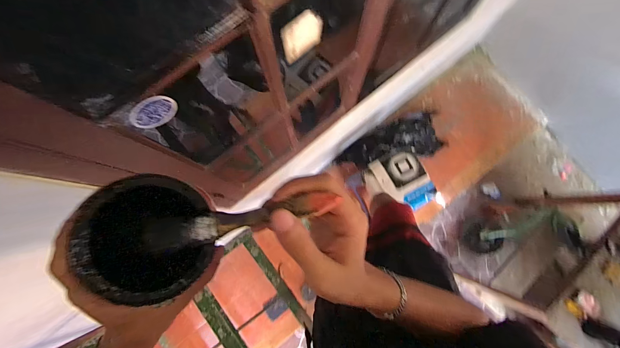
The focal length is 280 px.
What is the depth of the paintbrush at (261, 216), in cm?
20.8
